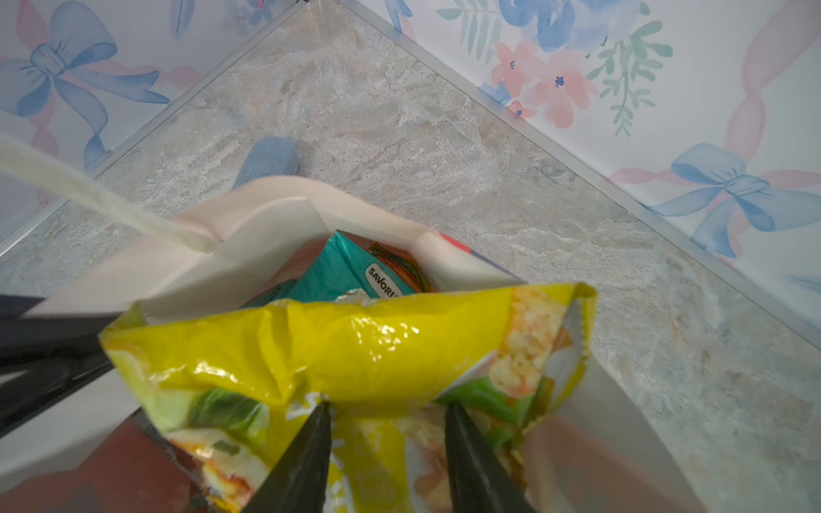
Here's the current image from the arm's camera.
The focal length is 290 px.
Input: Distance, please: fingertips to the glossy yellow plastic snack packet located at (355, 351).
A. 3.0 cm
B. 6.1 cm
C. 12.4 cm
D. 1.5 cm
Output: A
